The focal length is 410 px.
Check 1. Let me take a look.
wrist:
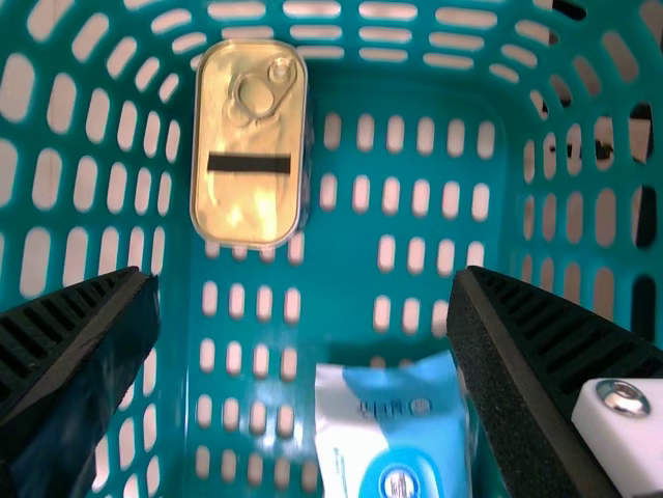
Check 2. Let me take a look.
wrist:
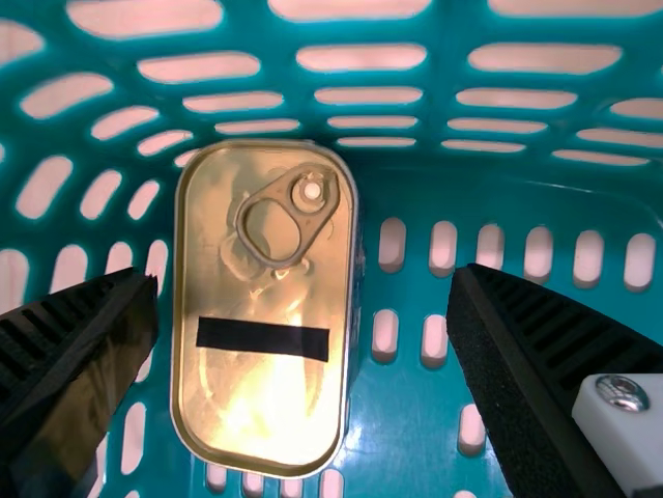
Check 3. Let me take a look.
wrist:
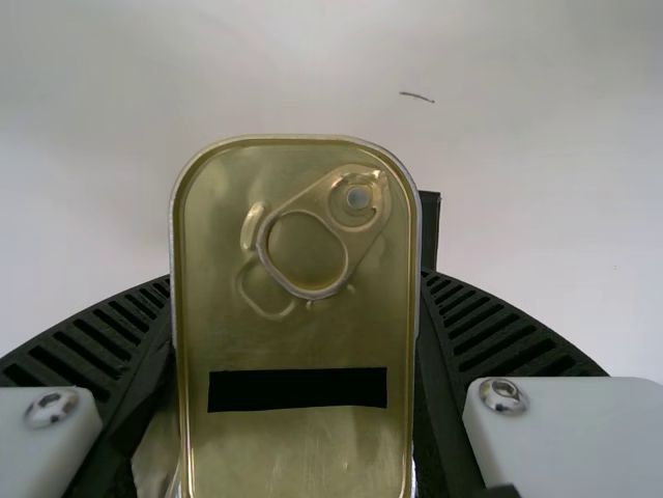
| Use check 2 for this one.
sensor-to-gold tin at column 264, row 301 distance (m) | 0.123 |
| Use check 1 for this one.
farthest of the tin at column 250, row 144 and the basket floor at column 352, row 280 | basket floor |
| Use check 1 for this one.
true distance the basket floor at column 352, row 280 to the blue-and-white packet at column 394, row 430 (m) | 0.087 |
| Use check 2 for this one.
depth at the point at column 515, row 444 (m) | 0.075 |
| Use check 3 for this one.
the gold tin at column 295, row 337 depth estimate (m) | 0.092 |
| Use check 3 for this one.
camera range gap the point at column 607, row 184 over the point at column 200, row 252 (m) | 0.183 |
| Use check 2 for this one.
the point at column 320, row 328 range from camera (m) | 0.121 |
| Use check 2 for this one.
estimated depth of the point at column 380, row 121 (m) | 0.115 |
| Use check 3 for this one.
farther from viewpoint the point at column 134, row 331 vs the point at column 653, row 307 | point at column 653, row 307 |
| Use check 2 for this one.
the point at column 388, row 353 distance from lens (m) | 0.166 |
